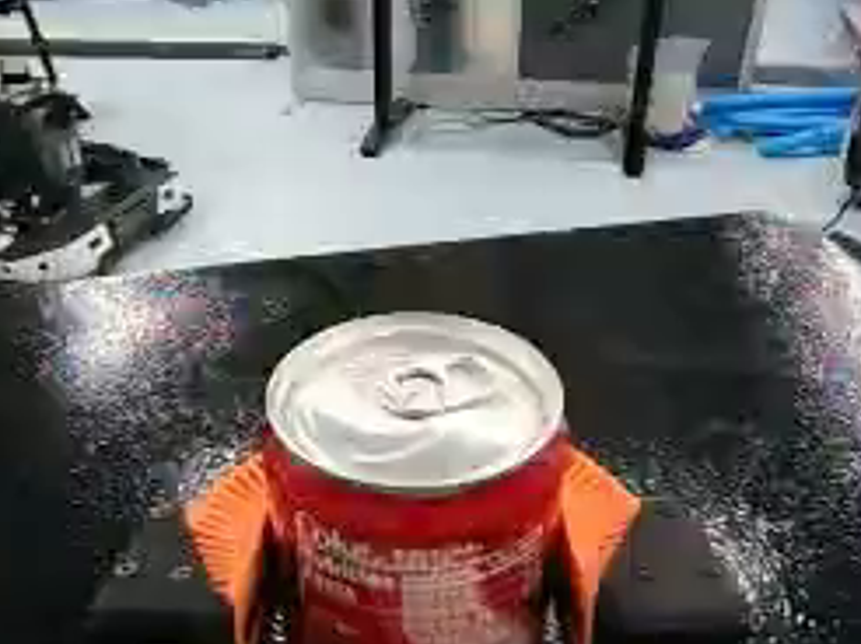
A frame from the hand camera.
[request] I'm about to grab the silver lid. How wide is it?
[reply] Approx. 5.5 centimetres
